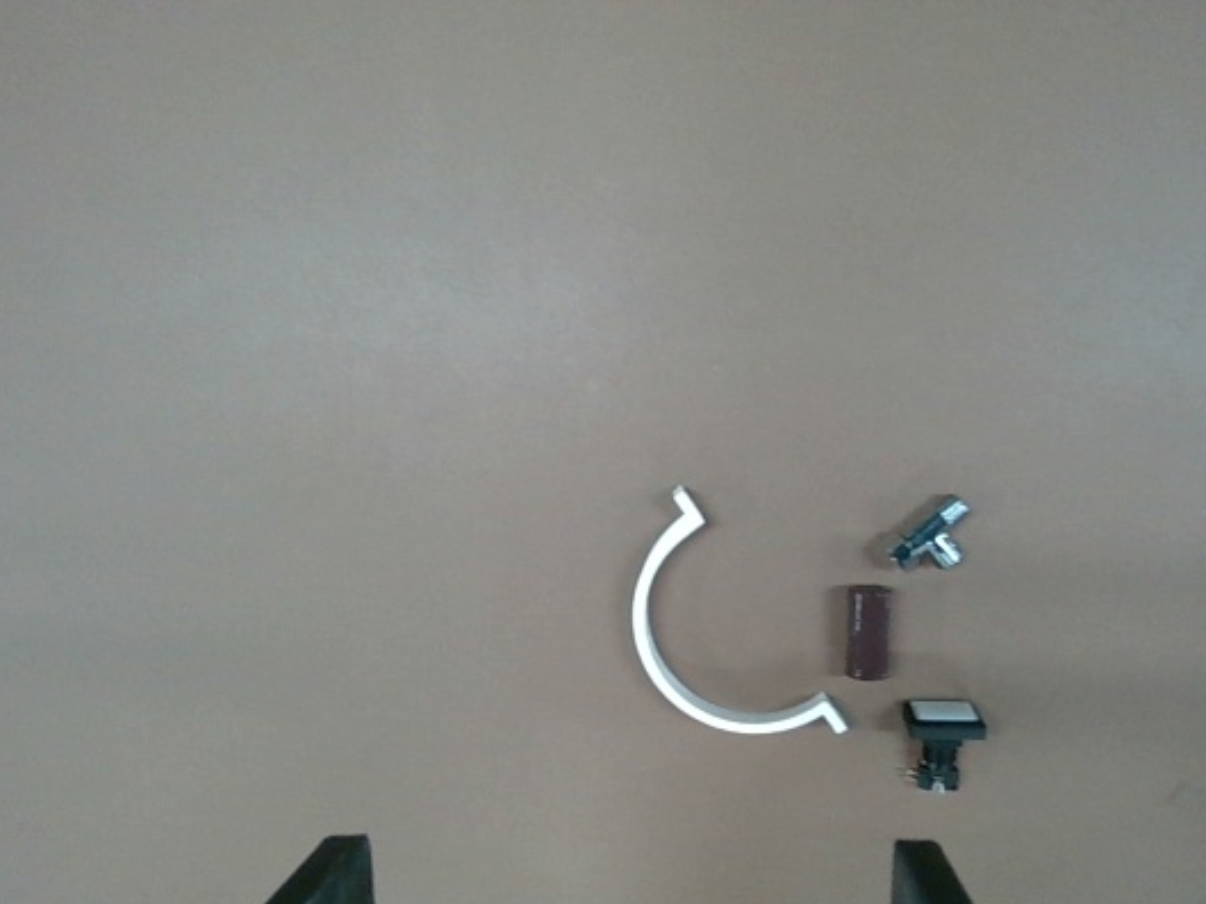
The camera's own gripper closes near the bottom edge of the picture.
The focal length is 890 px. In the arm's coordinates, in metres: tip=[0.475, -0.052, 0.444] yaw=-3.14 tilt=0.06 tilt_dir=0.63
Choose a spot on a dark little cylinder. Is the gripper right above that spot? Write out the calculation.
Dark little cylinder: pixel (870, 602)
Where the gripper would land: (705, 565)
Gap right in the picture ≈ 0.110 m
Gap up in the picture ≈ -0.022 m
Picture right, in the arm's axes = (cos(yaw), sin(yaw)) = (cos(-3.14), sin(-3.14)) = (-1.000, -0.002)
Picture up, in the arm's axes = (-sin(yaw), cos(yaw)) = (0.002, -1.000)
Move = gap right × picture right + gap up × picture up = 0.110 × (-1.000, -0.002) + (-0.022) × (0.002, -1.000) = (-0.110, 0.022) m
Target = tip + move = (0.475, -0.052) + (-0.110, 0.022) = (0.365, -0.030) m
Length of the move = √((-0.110)² + 0.022²) = 0.112 m
Lined up (within 0.02 m)? 0.112 ≥ 0.02, so no
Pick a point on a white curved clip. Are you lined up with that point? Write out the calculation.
White curved clip: pixel (713, 716)
Where the gripper would land: (705, 565)
Gap right in the picture ≈ 0.005 m
Gap up in the picture ≈ -0.102 m
Picture right, in the arm's axes = (cos(yaw), sin(yaw)) = (cos(-3.14), sin(-3.14)) = (-1.000, -0.002)
Picture up, in the arm's axes = (-sin(yaw), cos(yaw)) = (0.002, -1.000)
Move = gap right × picture right + gap up × picture up = 0.005 × (-1.000, -0.002) + (-0.102) × (0.002, -1.000) = (-0.005, 0.102) m
Target = tip + move = (0.475, -0.052) + (-0.005, 0.102) = (0.470, 0.050) m
Length of the move = √((-0.005)² + 0.102²) = 0.102 m
Lined up (within 0.02 m)? 0.102 ≥ 0.02, so no
